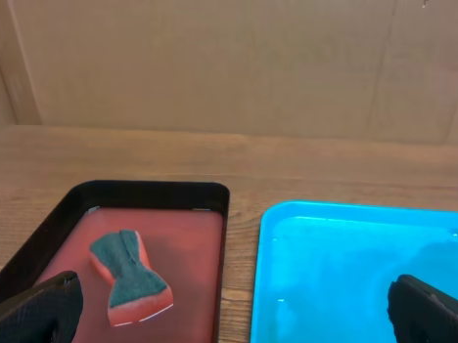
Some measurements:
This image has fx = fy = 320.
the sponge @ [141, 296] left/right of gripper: Left.
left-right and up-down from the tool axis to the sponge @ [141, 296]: 7.7 centimetres left and 12.7 centimetres down.
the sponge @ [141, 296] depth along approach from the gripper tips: 11.6 centimetres.
